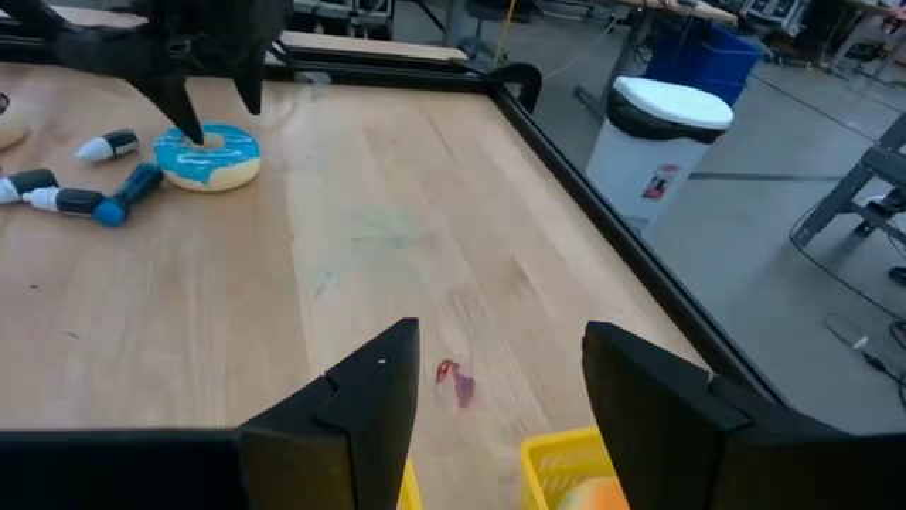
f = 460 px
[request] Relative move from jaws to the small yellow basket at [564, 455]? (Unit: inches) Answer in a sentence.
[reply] In gripper coordinates, the offset from the fingertips to the small yellow basket at [564, 455] is 1.7in right, 4.7in down and 3.4in forward.
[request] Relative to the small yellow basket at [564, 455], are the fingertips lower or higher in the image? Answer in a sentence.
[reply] In the image, the fingertips appear higher than the small yellow basket at [564, 455].
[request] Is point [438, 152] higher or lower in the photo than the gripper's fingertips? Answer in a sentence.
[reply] Point [438, 152] is higher in the photo.
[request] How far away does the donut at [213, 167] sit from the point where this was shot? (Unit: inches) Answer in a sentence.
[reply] The distance between the lens and the donut at [213, 167] is 14.9in.
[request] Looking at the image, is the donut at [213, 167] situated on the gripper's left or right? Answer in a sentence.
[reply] Relative to the end effector, the donut at [213, 167] falls on the left.
